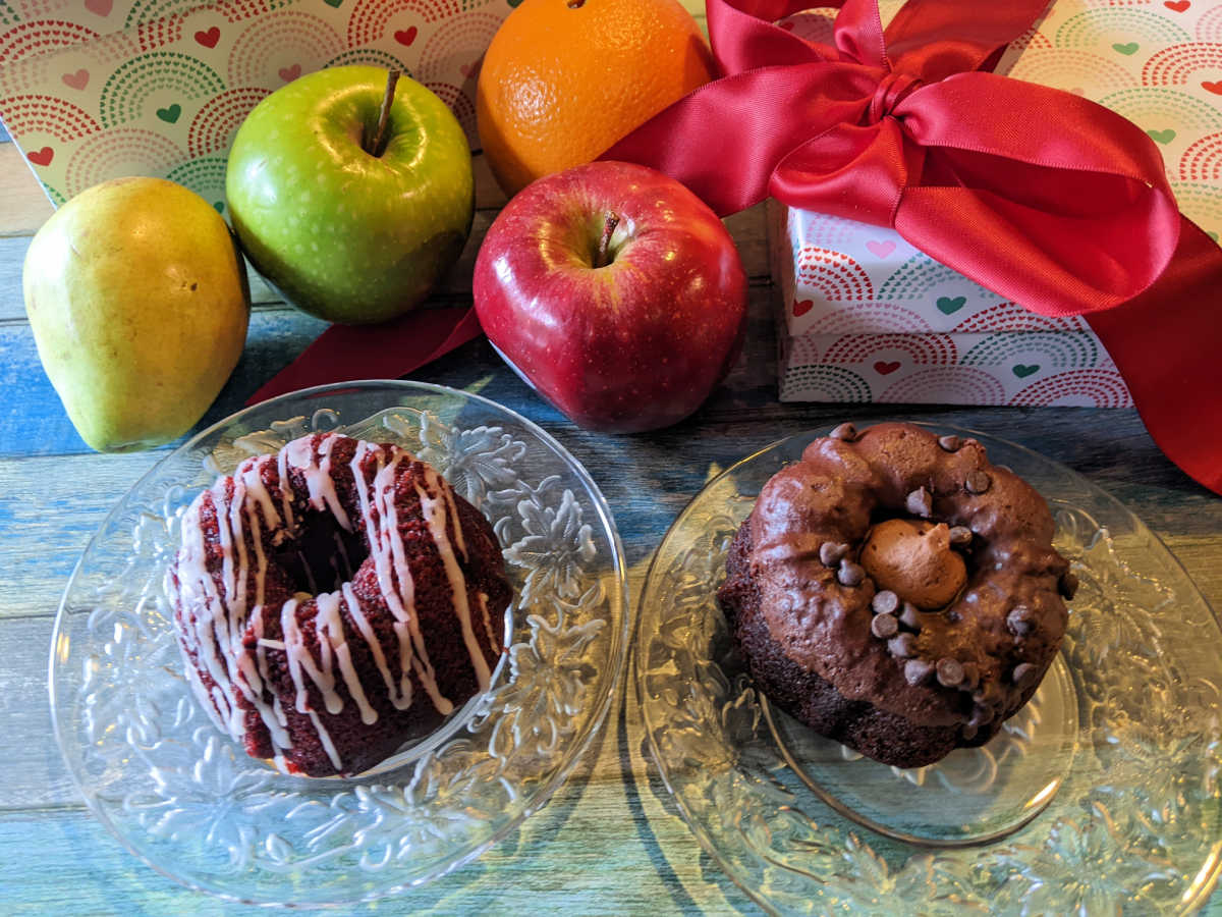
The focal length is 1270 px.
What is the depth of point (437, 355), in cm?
42.4
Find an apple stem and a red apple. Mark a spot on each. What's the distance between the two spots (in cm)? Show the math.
Apple stem: at (384, 116), depth: about 39.4 cm
Red apple: at (613, 294), depth: about 36.3 cm
Difference across the image: about 9.3 cm
Depth difference = 39.4 - 36.3 = 3.1 cm
Straight-line distance = sqrt(difference across the image^2 + depth difference^2) = sqrt(9.3^2 + 3.1^2) = 9.8 cm
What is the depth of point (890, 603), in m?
0.317
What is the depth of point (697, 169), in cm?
40.9
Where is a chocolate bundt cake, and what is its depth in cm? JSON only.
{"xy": [898, 592], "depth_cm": 32.4}
